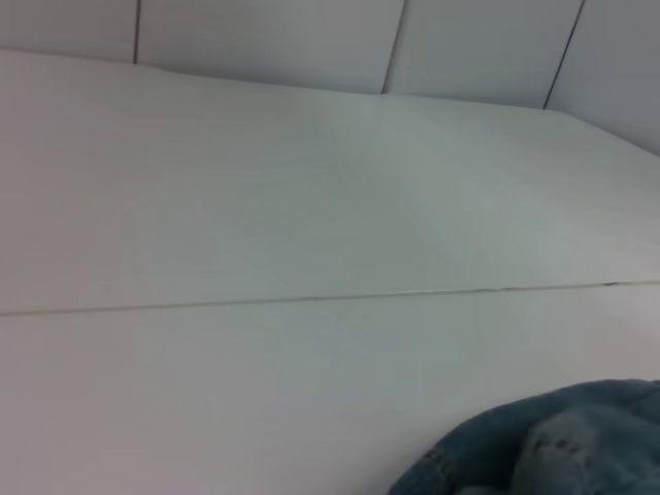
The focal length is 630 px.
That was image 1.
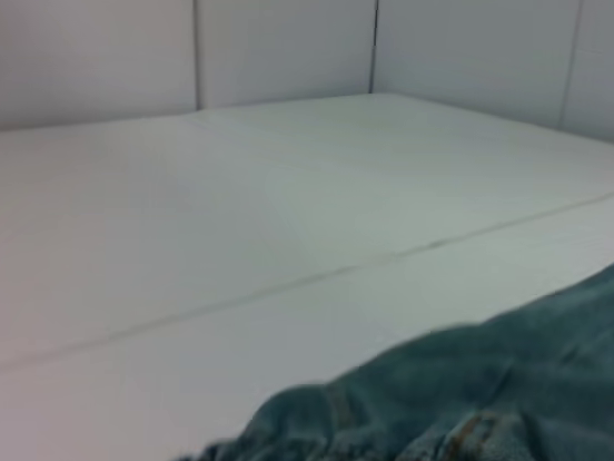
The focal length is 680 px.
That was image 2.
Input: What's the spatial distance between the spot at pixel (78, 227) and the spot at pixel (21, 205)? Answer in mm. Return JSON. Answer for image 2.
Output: {"value_mm": 84}
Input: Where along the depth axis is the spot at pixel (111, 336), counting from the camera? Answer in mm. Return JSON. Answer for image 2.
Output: {"value_mm": 419}
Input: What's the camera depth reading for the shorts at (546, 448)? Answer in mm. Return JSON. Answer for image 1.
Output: {"value_mm": 311}
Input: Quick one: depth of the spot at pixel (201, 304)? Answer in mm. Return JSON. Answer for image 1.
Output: {"value_mm": 398}
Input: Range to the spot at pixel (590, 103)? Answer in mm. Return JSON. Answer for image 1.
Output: {"value_mm": 1167}
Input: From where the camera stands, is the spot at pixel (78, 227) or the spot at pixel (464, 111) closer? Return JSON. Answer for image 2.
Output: {"value": "spot at pixel (78, 227)"}
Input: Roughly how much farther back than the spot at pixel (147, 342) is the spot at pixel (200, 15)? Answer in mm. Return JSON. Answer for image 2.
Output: {"value_mm": 601}
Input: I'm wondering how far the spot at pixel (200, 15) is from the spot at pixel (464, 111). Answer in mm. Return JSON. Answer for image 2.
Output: {"value_mm": 460}
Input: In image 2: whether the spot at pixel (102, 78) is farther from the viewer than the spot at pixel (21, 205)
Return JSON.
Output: {"value": true}
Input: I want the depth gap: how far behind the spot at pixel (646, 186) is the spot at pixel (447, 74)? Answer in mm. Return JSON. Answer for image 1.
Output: {"value_mm": 210}
